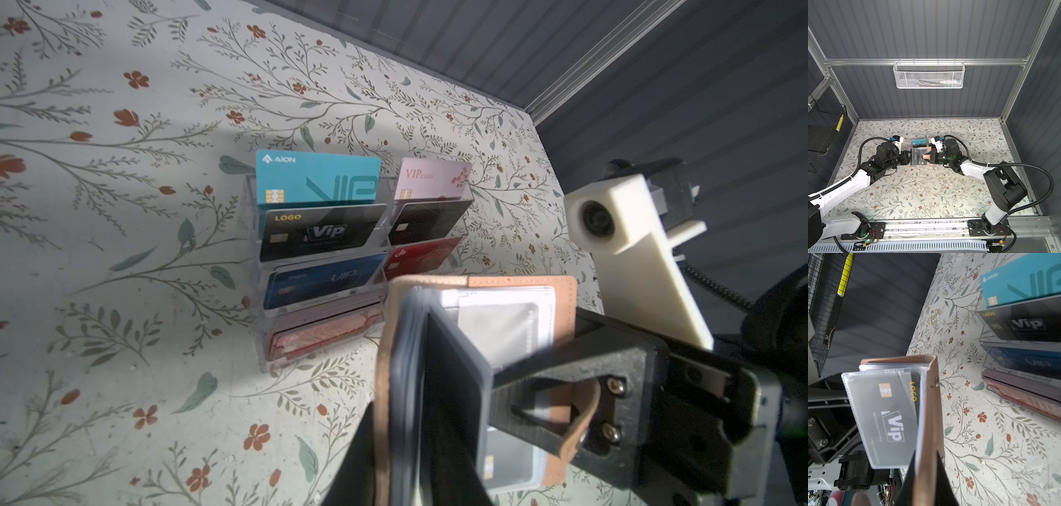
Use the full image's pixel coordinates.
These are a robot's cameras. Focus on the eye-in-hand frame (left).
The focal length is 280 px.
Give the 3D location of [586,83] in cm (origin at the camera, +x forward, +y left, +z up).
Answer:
(65.1, -41.9, 36.4)

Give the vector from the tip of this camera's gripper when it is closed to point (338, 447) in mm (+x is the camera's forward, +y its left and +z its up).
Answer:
(137, 53, -96)

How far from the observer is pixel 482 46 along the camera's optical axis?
0.537 metres

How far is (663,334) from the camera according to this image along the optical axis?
0.482 feet

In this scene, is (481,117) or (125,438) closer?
(125,438)

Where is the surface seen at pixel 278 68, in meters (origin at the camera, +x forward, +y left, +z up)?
(0.330, 0.147, 0.200)

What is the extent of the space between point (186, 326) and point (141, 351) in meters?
0.026

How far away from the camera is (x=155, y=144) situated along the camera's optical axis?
0.771ft

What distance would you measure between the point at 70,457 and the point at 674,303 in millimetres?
329

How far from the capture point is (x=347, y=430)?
238 mm

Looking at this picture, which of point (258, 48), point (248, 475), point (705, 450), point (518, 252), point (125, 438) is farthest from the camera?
point (518, 252)

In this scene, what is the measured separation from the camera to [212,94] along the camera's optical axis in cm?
27.6

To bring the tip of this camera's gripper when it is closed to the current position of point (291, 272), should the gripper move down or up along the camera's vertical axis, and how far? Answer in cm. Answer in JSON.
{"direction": "up", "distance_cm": 3.9}

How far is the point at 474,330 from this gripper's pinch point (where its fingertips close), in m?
0.054

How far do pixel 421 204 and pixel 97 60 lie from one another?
28.9 centimetres

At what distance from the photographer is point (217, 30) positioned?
0.999ft

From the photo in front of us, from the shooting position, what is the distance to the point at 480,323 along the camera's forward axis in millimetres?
132

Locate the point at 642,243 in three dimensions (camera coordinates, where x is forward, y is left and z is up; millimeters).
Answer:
(140, -117, 5)

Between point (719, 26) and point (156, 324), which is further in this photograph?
point (719, 26)

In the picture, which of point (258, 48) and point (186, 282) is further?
point (258, 48)

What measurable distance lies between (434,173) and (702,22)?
640mm

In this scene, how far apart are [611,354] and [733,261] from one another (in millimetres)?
590

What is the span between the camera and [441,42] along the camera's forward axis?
0.509 m

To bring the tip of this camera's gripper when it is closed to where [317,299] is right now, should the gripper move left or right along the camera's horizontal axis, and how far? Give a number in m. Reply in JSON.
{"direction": "left", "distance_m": 0.071}

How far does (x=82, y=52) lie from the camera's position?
0.751 ft

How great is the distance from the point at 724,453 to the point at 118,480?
0.991 ft

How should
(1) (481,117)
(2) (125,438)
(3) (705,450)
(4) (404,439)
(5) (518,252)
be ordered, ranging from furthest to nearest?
(1) (481,117)
(5) (518,252)
(2) (125,438)
(3) (705,450)
(4) (404,439)
